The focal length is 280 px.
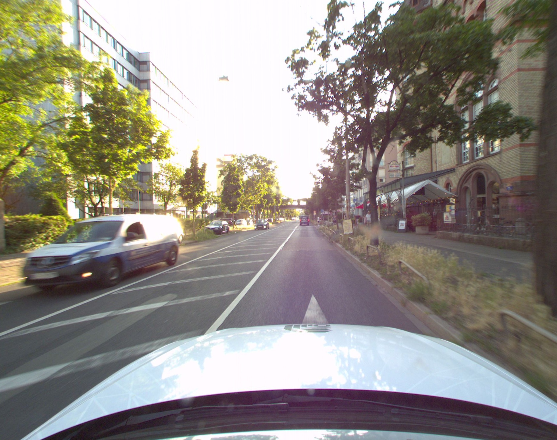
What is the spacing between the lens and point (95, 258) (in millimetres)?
7112

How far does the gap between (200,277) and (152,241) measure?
2414 mm

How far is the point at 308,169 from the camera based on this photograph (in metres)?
24.9

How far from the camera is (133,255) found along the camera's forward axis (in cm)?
805

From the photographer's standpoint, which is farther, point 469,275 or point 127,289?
point 127,289

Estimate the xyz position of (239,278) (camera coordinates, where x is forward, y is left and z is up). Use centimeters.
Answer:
(730, 96, -146)

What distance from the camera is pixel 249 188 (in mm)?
48505

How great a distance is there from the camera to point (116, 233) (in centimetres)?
956

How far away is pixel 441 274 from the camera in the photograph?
575 centimetres

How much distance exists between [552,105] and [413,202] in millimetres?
25980

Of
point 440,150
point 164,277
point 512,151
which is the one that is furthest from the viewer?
point 440,150

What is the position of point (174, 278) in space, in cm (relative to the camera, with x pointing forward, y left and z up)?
(752, 260, -148)

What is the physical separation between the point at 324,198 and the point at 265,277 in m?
24.4

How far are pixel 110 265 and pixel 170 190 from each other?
131ft

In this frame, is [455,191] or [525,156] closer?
[525,156]

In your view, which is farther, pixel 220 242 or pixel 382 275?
pixel 220 242

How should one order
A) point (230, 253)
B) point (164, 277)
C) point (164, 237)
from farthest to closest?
point (230, 253) → point (164, 237) → point (164, 277)

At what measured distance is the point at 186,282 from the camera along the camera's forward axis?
23.0 feet

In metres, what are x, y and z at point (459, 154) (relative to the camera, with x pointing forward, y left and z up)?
(18.53, -12.55, 4.49)

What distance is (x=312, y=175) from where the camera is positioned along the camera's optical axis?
81.3 feet

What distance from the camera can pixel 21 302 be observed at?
20.4ft

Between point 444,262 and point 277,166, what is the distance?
48.5 metres

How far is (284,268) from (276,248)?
17.8ft
